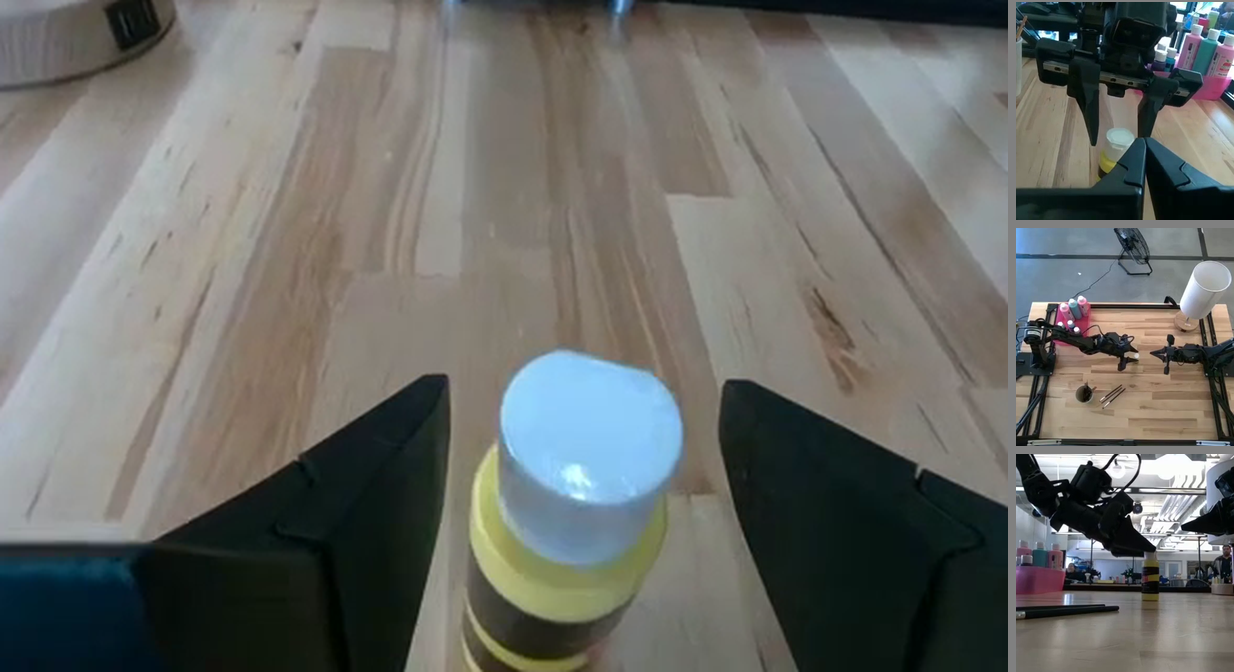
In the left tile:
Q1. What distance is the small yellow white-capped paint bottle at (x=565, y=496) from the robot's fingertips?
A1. 1.9 cm

